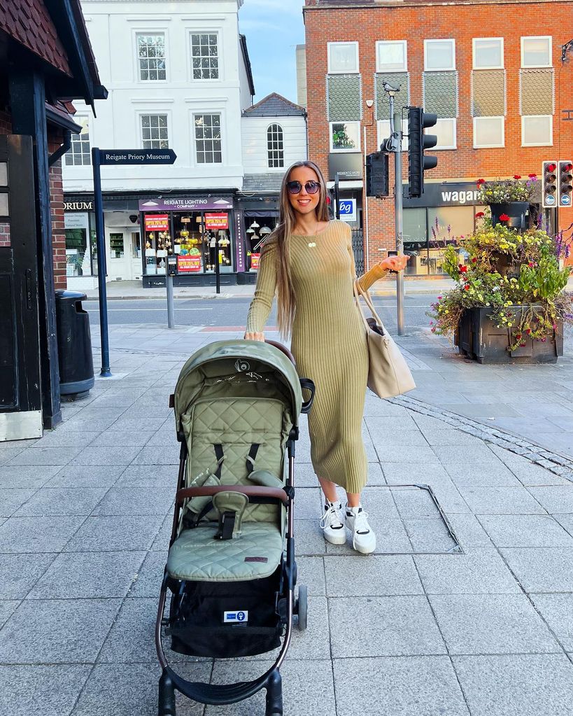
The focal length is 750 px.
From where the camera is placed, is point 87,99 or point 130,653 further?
point 87,99

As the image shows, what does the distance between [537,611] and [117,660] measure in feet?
6.09

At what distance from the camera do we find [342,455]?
12.9 feet

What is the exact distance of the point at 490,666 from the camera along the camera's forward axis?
9.61 ft

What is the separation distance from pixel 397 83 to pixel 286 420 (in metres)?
30.6

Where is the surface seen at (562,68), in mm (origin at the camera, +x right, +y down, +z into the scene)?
(11428, -12008, 30984)

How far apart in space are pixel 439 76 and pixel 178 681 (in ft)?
105

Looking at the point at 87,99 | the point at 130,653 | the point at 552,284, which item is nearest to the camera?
the point at 130,653

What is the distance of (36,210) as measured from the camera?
21.6 ft

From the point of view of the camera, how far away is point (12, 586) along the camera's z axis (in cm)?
372

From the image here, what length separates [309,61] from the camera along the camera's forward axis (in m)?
31.2

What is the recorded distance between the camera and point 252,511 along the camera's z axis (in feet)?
9.84

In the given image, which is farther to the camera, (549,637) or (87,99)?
(87,99)

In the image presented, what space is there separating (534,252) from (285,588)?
8.18 m

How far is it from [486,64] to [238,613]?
32528mm

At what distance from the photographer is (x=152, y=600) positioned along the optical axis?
140 inches

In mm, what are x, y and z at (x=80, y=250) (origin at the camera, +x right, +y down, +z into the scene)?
(-8725, -4525, 31594)

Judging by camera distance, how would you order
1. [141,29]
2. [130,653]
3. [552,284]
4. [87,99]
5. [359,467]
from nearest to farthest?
[130,653]
[359,467]
[87,99]
[552,284]
[141,29]

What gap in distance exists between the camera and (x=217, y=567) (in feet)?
8.51

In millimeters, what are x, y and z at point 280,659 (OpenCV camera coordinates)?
(-19, 1039, 2576)

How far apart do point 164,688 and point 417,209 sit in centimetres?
3008

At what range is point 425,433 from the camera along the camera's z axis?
665cm

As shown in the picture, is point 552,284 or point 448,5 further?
point 448,5
